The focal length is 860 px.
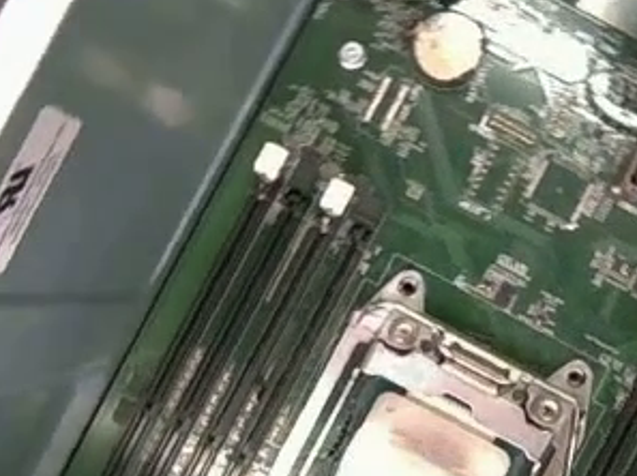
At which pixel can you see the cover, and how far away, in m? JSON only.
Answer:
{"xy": [457, 357], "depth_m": 0.238}

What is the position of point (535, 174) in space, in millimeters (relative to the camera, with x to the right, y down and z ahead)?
(63, -18, 246)

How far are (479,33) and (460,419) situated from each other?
11.0 cm

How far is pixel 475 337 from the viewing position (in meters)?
0.24

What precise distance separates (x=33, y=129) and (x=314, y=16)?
0.439 feet

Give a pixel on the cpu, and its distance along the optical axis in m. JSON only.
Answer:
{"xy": [421, 457], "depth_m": 0.235}

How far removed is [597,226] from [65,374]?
152 millimetres

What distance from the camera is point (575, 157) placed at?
0.807 feet

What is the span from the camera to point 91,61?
0.14 metres

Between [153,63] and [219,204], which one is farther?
[219,204]

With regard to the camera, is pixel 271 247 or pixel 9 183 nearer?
pixel 9 183

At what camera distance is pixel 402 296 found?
0.24 metres

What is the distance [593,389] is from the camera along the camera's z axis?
0.24 meters

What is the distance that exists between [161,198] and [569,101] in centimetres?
12.0

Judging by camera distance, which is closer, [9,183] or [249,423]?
[9,183]

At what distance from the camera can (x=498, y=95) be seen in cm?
24.9

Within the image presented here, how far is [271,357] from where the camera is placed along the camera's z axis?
0.25 metres

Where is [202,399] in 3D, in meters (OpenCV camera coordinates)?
(-0.033, 0.047, 0.247)

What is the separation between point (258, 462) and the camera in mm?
246
